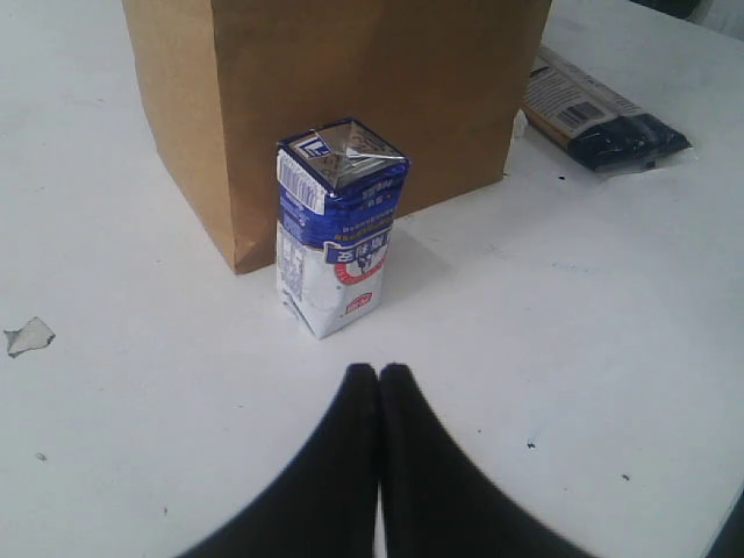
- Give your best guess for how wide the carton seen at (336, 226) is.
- I'd estimate 5.4 centimeters.
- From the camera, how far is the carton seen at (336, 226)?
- The camera is 24.5 centimeters from the carton seen at (336, 226).
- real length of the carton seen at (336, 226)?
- Approximately 10.8 centimeters.
